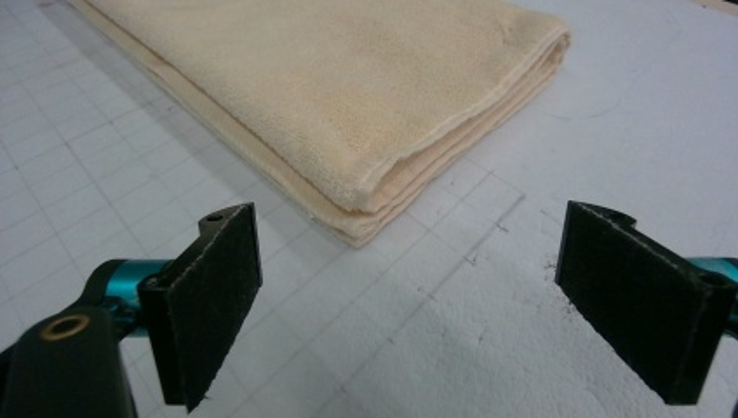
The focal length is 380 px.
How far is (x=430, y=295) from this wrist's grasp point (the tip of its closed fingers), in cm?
4.8

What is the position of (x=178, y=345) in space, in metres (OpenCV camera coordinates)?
(-0.033, 0.024, 0.065)

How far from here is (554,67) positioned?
0.228m

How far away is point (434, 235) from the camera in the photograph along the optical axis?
165 mm

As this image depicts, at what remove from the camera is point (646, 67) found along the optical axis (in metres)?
0.244

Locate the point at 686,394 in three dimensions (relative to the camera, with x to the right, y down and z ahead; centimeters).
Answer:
(5.7, 3.3, 6.7)

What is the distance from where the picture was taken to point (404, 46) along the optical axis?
0.211 metres

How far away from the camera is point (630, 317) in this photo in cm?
7.7

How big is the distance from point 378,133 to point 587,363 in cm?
12.0

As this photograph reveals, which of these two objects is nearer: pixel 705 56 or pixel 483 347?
pixel 483 347

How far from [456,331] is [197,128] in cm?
17.0

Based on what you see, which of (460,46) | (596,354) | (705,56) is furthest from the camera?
(705,56)

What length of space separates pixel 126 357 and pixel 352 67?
0.533ft

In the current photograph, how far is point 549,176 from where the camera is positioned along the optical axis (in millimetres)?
187

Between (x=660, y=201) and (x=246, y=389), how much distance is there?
0.197 m

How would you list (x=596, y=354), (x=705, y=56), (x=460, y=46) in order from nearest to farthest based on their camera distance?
(x=596, y=354) < (x=460, y=46) < (x=705, y=56)

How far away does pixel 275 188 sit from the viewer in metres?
0.181

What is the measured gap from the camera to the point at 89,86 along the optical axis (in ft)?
0.763

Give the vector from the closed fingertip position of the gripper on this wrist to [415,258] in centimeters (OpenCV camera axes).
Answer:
(1.1, 1.4, 4.6)

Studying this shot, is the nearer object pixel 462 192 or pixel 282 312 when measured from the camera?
pixel 282 312

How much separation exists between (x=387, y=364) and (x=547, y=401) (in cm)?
5.5

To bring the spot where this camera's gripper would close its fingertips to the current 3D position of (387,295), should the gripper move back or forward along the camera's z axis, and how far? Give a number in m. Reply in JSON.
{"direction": "forward", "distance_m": 0.036}

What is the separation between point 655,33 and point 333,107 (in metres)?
0.251

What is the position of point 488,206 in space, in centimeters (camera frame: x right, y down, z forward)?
(5.5, -0.1, 17.5)

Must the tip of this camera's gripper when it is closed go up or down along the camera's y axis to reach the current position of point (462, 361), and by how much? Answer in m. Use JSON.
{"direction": "down", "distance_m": 0.047}

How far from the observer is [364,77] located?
19.3cm
